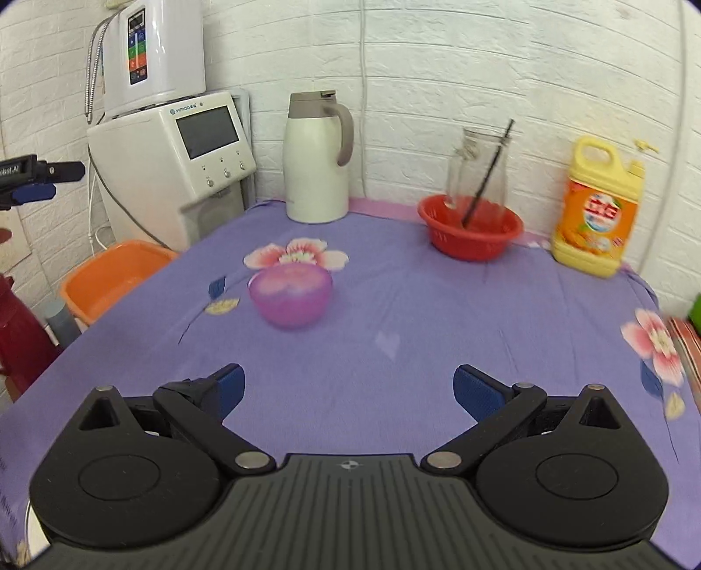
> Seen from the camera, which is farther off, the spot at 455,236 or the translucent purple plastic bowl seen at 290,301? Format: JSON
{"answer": "spot at 455,236"}
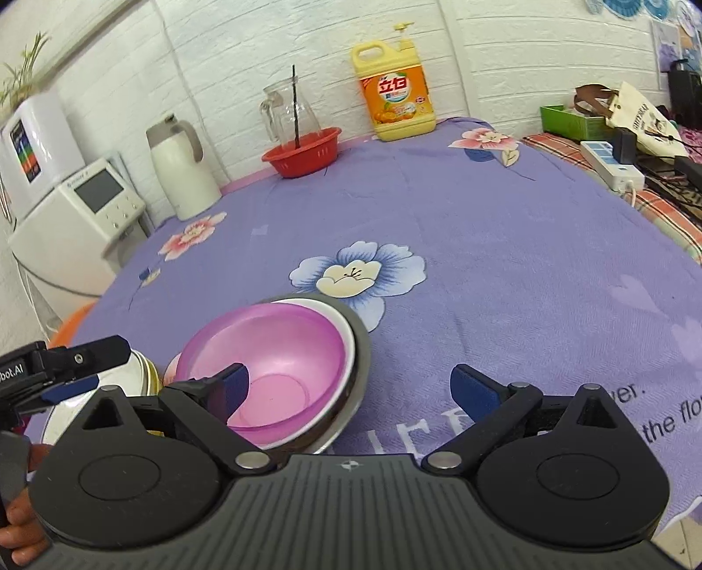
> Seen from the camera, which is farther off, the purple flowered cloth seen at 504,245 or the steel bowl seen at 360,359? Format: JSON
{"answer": "purple flowered cloth"}
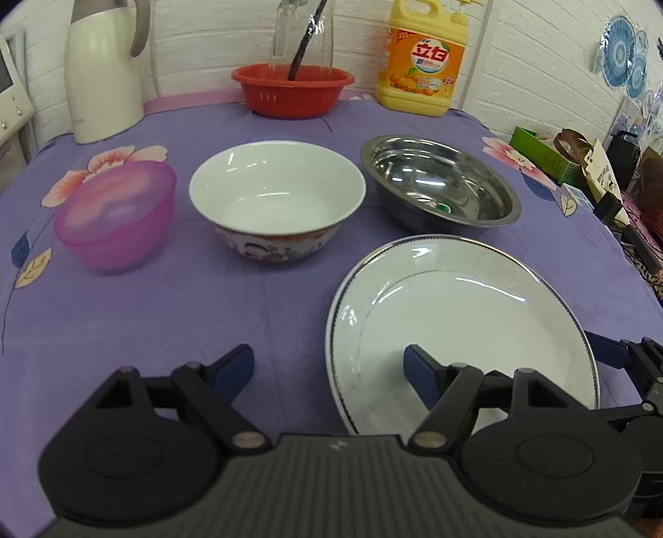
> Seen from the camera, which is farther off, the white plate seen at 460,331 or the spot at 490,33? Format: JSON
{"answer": "spot at 490,33"}
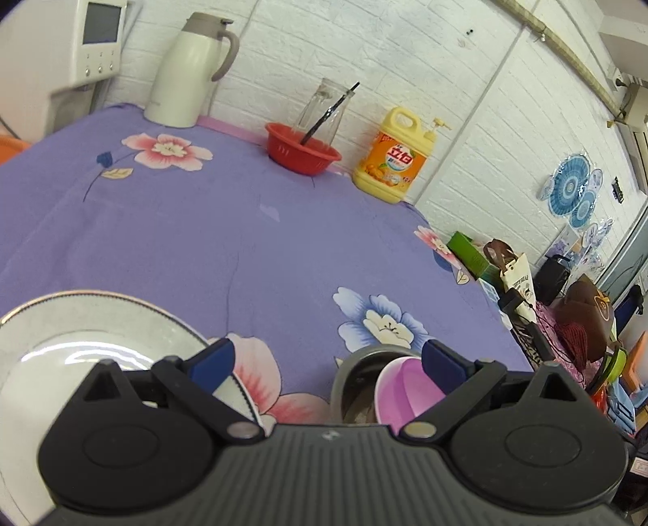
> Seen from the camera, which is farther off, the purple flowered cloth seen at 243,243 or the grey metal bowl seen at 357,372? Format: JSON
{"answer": "purple flowered cloth"}
